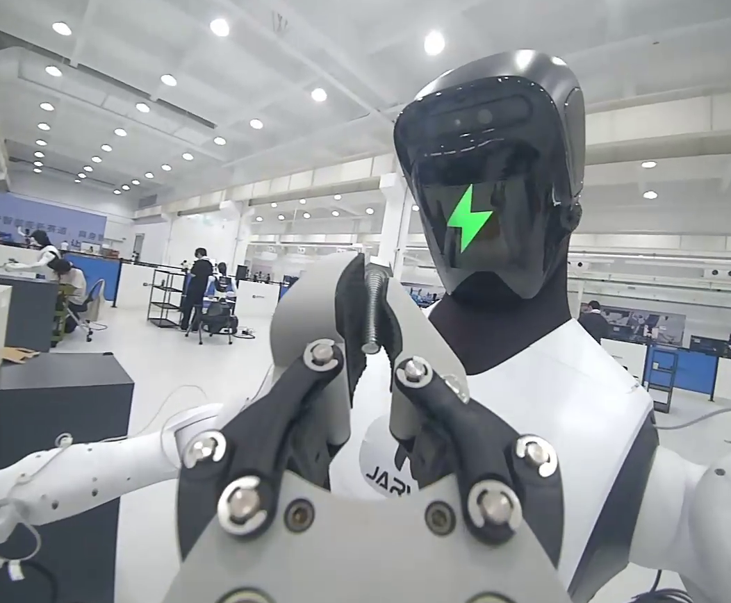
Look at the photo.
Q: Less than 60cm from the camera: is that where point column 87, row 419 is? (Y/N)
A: N
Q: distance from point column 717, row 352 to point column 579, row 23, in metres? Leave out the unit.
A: 6.275
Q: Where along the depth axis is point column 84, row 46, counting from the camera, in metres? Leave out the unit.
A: 4.756
